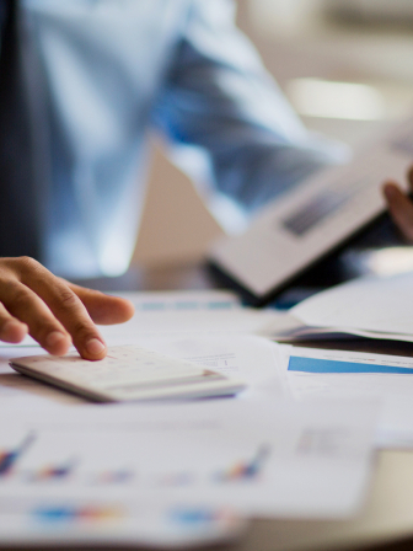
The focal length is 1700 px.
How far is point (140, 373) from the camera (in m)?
1.096
